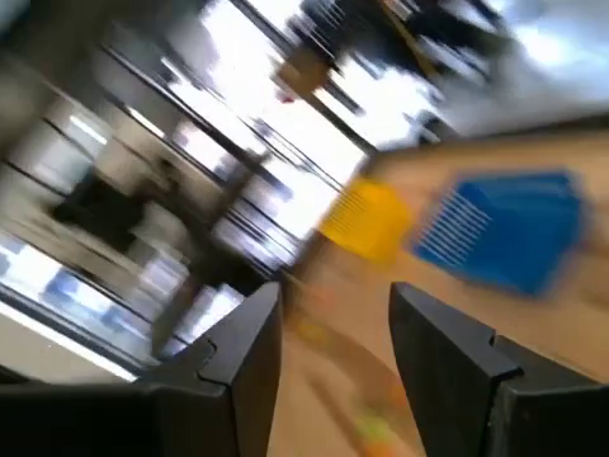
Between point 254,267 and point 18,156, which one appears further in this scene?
point 18,156

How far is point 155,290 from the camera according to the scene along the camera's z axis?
2.588m

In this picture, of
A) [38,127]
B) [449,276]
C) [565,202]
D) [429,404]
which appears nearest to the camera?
[429,404]

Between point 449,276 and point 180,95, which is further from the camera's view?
point 180,95

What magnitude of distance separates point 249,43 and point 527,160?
97.68 inches

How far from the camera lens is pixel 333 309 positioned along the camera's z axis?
61.4 cm

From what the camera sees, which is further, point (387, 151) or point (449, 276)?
point (387, 151)

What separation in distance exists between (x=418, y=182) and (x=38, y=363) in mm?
2844

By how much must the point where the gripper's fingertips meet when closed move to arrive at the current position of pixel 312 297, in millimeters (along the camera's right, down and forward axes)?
(4, 96, 580)

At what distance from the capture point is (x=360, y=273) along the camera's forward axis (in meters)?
0.614

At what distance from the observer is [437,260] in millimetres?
413

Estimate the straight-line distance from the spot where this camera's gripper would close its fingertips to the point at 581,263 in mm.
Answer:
324

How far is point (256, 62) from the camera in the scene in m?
2.642

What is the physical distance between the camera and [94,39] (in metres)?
2.494

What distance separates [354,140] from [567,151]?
2429 mm

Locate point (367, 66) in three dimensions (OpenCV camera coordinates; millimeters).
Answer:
(403, -1037, 2651)

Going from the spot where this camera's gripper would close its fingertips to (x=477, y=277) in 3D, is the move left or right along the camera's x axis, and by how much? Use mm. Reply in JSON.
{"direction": "right", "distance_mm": 148}

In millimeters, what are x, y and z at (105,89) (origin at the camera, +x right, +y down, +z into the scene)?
(-1228, -859, 2538)

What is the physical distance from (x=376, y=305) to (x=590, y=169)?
27.9 cm

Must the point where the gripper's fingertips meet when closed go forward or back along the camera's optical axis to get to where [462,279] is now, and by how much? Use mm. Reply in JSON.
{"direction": "forward", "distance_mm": 332}

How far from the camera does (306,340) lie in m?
0.619

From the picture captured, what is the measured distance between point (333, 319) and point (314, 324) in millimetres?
47

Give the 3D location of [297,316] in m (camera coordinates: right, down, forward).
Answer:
(-0.012, 0.147, 0.689)

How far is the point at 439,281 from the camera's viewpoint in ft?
1.542

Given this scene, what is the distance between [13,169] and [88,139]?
491 millimetres

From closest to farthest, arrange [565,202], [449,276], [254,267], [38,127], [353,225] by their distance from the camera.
1. [565,202]
2. [449,276]
3. [353,225]
4. [254,267]
5. [38,127]

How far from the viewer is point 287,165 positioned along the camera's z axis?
9.051 feet
